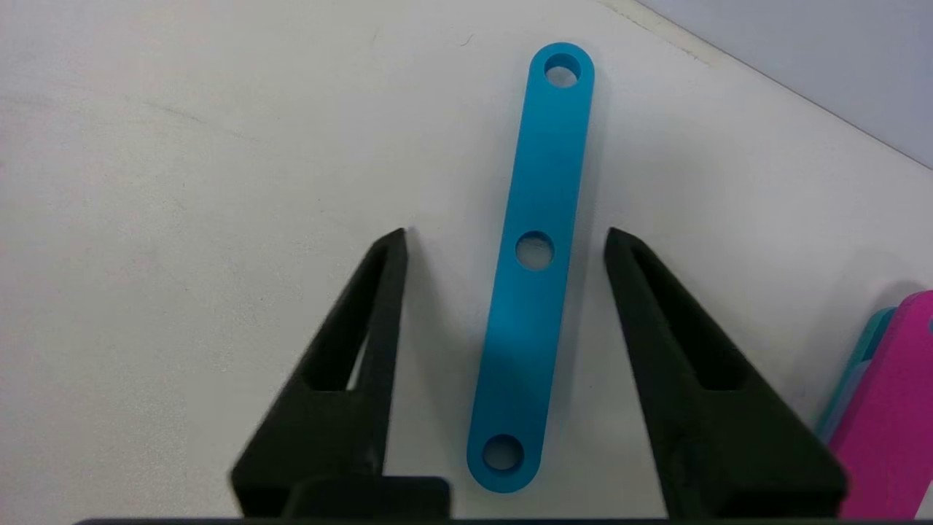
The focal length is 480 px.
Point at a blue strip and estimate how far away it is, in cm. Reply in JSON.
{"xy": [530, 277], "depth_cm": 12.1}
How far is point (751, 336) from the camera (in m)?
0.125
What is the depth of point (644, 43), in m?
0.139
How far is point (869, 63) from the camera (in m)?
0.125
